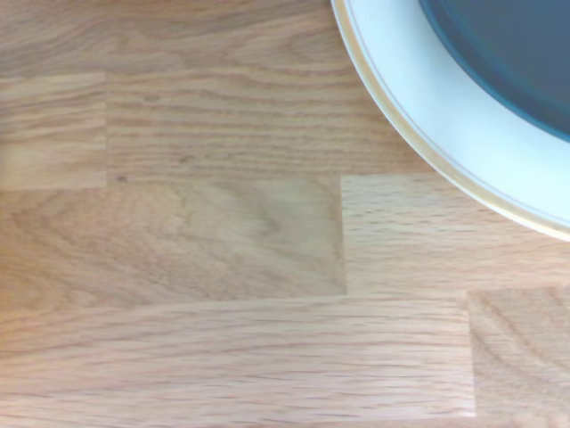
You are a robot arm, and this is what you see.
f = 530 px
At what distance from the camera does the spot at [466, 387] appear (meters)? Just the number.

0.223

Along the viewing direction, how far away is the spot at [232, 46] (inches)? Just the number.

9.2

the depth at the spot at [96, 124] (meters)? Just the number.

0.233

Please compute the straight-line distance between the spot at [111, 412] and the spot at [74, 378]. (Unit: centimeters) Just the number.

2.1

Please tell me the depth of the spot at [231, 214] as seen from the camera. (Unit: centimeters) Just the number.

22.9

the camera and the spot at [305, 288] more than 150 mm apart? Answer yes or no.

Yes

